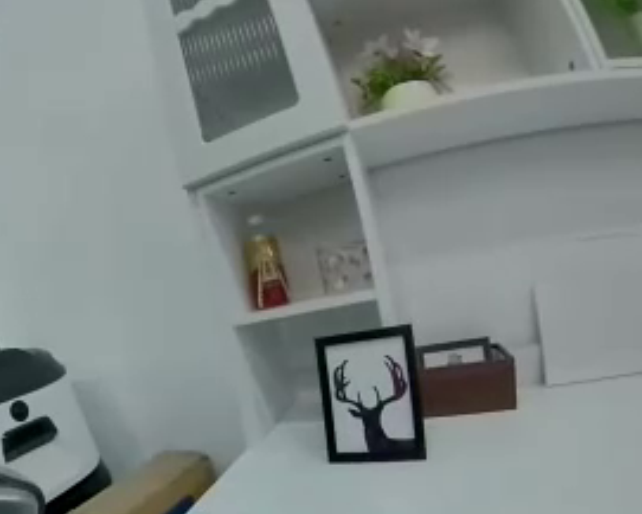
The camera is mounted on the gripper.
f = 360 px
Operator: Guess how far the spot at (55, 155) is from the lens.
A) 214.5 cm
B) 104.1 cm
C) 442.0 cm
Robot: B) 104.1 cm
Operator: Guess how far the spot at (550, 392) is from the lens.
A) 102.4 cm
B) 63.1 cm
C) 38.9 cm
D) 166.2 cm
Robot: B) 63.1 cm
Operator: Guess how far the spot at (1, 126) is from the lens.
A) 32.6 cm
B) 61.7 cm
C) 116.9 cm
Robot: C) 116.9 cm
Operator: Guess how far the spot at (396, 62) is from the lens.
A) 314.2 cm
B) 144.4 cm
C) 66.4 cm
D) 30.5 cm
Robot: C) 66.4 cm
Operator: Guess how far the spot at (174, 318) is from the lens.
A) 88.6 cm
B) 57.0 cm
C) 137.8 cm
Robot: A) 88.6 cm
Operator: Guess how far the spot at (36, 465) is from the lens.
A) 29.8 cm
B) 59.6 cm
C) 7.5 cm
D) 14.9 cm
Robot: B) 59.6 cm
